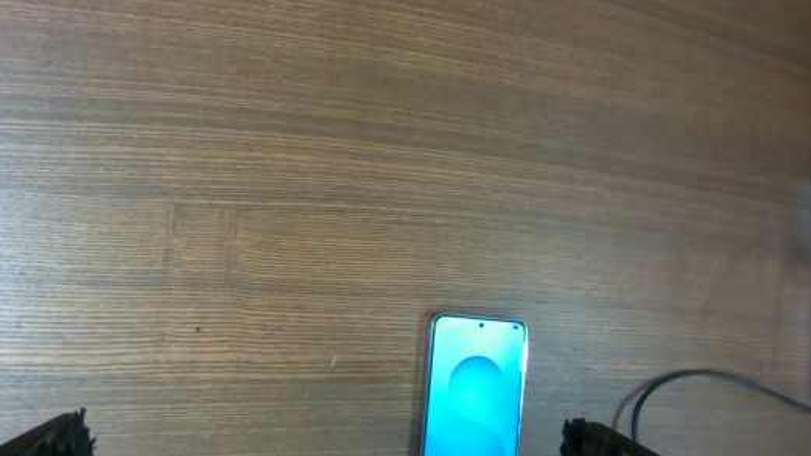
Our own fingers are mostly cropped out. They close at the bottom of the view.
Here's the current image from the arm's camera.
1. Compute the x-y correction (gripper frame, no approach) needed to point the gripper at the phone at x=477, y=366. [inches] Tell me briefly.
Go 3.7 inches right and 5.3 inches down.
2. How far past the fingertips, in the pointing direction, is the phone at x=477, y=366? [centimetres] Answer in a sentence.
The remaining forward travel before the fingers are even with the phone at x=477, y=366 is 20.2 centimetres.
